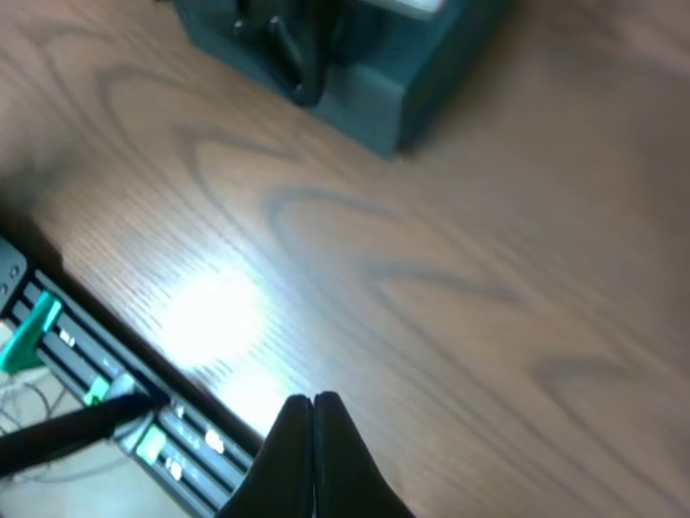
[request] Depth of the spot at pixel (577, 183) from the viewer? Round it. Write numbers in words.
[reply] thirty-four centimetres
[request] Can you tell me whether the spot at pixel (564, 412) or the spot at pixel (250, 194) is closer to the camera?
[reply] the spot at pixel (564, 412)
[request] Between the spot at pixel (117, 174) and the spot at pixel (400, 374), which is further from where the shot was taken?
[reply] the spot at pixel (117, 174)
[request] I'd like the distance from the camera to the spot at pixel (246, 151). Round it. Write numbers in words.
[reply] thirty-eight centimetres
